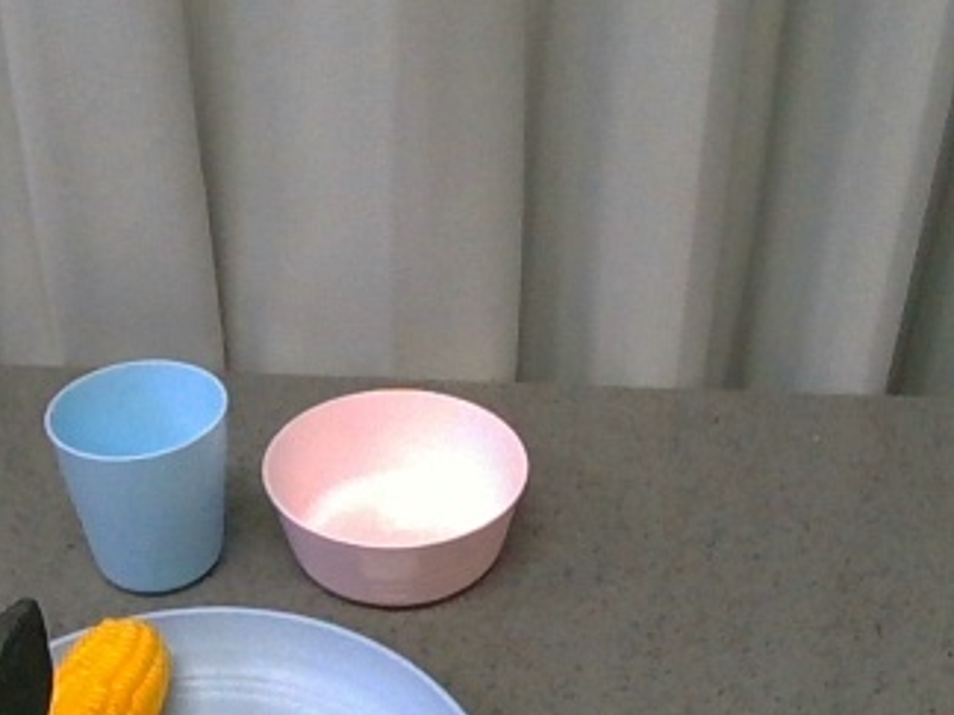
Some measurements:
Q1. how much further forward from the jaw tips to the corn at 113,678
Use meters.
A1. approx. 0.230 m

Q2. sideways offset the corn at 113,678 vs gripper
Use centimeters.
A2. left by 11.6 cm

